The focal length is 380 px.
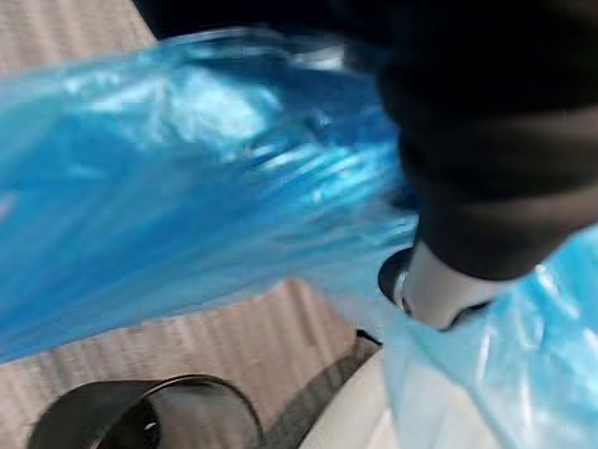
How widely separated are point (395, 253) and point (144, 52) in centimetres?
8.8

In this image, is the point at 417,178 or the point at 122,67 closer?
the point at 417,178

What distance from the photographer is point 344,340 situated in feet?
3.404

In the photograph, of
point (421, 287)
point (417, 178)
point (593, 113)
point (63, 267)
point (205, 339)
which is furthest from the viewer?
point (205, 339)

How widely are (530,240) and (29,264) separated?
144 millimetres

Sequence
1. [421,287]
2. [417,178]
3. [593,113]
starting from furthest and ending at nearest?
[421,287] > [417,178] > [593,113]

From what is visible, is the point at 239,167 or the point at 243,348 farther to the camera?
the point at 243,348

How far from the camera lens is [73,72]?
0.113m

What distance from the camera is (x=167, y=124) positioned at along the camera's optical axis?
4.21 inches

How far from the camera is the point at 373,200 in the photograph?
11.1cm

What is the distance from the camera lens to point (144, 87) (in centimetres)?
10.4

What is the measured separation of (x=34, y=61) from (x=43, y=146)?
64.0 cm

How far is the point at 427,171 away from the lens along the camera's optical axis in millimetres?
67

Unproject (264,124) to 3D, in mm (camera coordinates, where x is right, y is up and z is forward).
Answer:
(-9, 26, 107)

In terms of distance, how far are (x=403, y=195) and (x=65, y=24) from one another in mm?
756

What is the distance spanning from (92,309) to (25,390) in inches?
20.31

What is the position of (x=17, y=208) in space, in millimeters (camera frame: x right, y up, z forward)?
(-83, 4, 124)

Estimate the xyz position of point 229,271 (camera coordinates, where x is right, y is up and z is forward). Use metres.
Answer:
(-0.025, -0.017, 0.141)

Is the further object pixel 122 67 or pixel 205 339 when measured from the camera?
pixel 205 339

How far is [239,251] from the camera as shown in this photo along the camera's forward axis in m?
0.130

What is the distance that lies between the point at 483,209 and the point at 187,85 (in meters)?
0.078

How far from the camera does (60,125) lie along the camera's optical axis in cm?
11.5

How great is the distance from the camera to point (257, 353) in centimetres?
81.5
